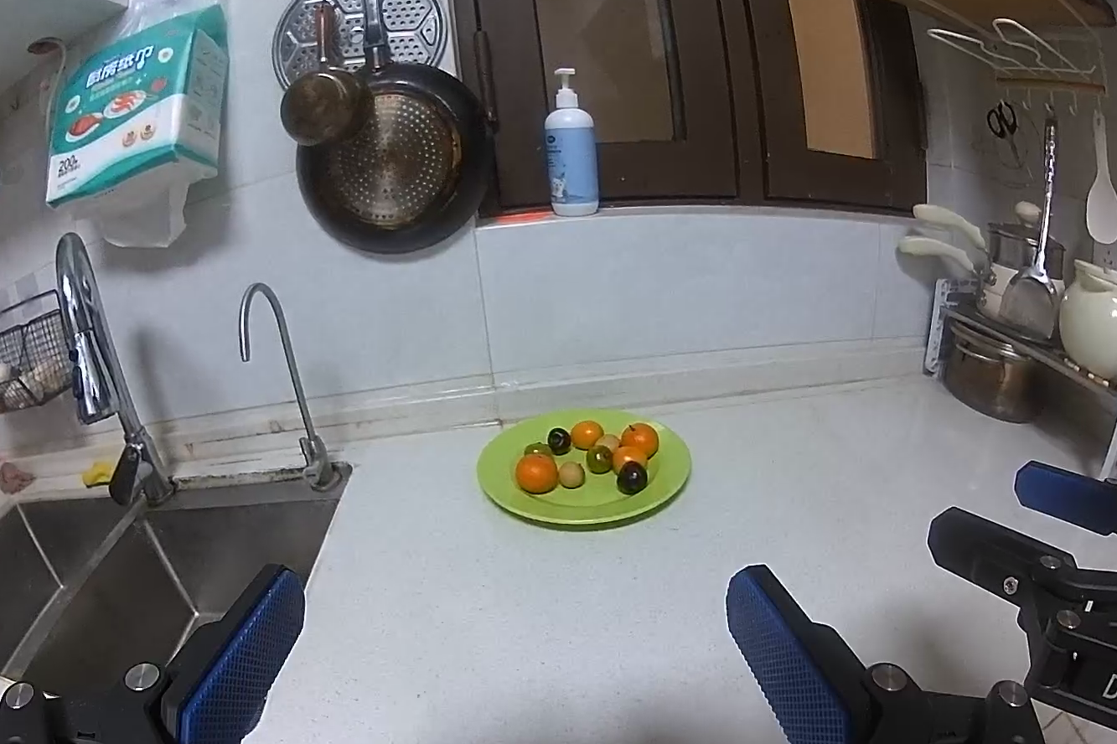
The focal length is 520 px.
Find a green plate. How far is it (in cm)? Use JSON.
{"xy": [660, 495], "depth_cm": 45.5}
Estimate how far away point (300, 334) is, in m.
0.615
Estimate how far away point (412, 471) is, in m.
0.578
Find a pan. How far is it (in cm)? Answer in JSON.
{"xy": [392, 168], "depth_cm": 49.5}
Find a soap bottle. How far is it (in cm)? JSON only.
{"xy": [572, 147], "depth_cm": 53.7}
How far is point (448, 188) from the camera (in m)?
0.510
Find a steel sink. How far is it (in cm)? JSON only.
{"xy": [103, 575], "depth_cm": 47.2}
